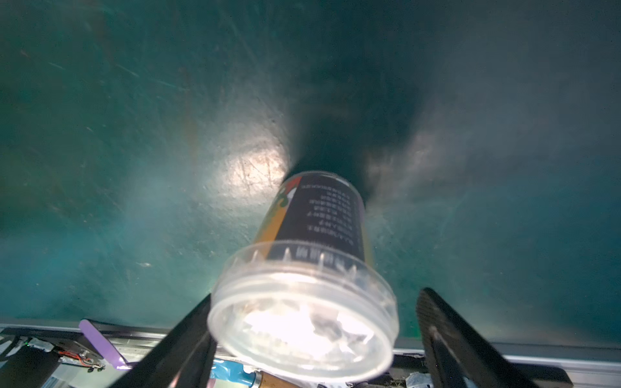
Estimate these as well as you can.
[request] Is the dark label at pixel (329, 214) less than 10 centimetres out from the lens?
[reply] Yes
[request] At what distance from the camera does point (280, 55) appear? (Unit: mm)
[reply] That's 89 millimetres.
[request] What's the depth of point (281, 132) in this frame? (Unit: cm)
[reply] Estimated at 10.7 centimetres.
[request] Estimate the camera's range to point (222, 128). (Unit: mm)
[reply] 111 millimetres.
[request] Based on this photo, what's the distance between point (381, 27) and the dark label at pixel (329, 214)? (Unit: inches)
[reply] They're about 2.6 inches apart.
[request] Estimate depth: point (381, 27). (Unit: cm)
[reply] Around 7.9 centimetres.
